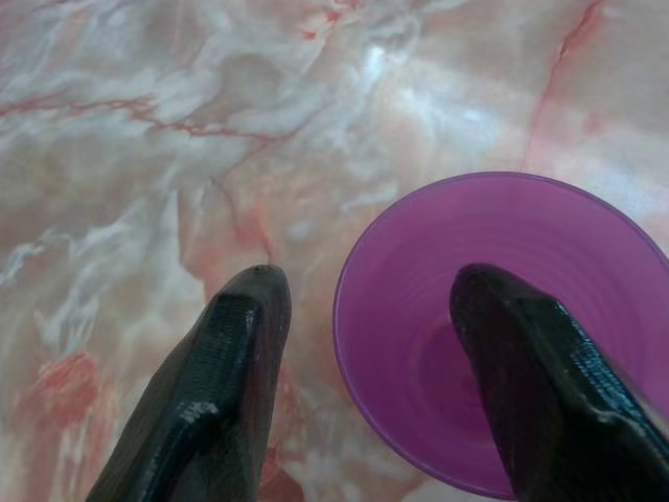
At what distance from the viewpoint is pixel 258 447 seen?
0.07 metres

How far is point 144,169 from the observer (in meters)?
0.28

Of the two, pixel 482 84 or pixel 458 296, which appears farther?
pixel 482 84

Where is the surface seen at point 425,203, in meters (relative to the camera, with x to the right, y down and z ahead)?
(0.024, -0.013, 0.121)

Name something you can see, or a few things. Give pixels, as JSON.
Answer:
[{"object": "cup", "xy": [417, 261]}]

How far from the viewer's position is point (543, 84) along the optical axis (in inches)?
8.94

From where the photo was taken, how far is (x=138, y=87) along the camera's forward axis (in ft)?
1.08

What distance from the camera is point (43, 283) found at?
25.8cm

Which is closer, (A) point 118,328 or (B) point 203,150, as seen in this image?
(A) point 118,328

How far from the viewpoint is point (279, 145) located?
25.7cm

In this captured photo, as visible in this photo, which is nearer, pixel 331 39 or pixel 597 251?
pixel 597 251

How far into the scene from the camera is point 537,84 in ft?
0.75

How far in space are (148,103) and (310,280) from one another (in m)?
0.21

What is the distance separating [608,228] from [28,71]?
48.4 cm

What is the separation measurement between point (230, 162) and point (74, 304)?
12.1cm

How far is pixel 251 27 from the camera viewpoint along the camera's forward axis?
1.068ft

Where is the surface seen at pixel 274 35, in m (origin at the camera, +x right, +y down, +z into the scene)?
(-0.048, -0.157, 0.313)

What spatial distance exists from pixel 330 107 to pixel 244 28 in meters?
0.13
